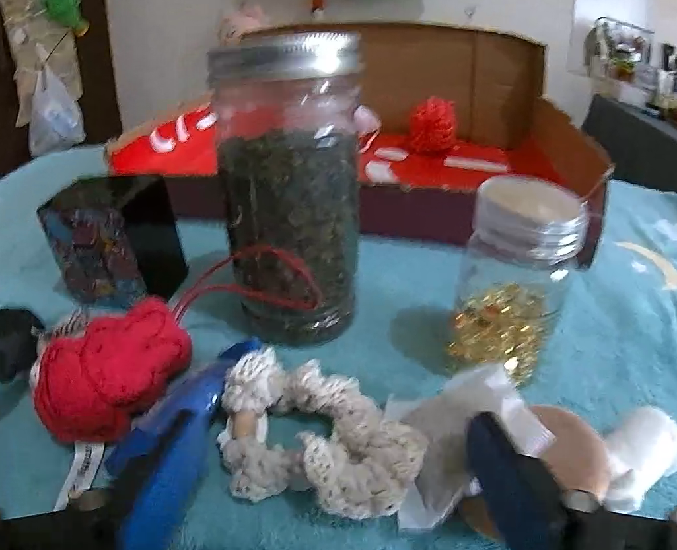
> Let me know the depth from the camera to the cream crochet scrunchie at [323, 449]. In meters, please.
Around 0.103 m.
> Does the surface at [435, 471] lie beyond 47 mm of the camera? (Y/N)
Y
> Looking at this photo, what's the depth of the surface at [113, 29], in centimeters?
Approximately 132.1 cm.
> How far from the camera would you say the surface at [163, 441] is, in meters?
It's roughly 0.091 m from the lens.
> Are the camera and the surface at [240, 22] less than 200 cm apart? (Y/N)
Y
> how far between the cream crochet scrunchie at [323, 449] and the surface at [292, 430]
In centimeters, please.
Approximately 4.2 cm.
